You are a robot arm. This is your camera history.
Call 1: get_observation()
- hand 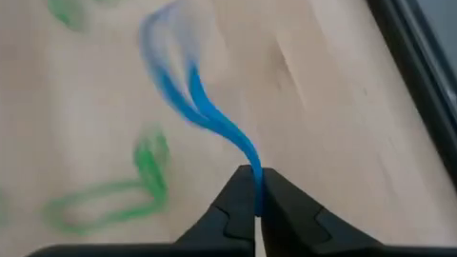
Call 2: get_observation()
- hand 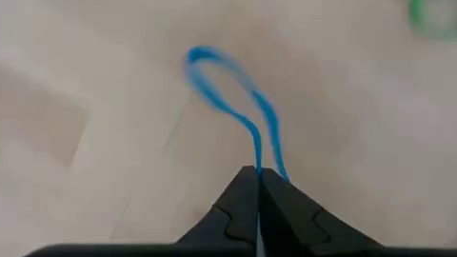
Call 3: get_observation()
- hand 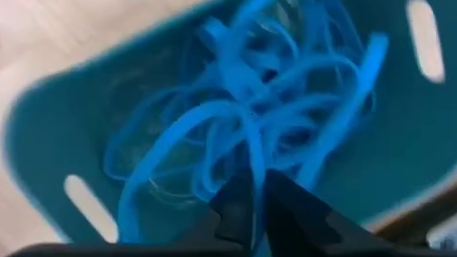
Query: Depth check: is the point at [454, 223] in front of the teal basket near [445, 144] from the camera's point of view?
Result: no
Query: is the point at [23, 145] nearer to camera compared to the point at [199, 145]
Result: yes
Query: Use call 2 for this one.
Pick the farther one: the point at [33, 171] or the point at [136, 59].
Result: the point at [33, 171]
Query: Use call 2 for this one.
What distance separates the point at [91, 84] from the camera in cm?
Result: 18.8 cm
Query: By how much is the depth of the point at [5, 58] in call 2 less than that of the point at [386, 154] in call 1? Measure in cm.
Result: 7.7 cm
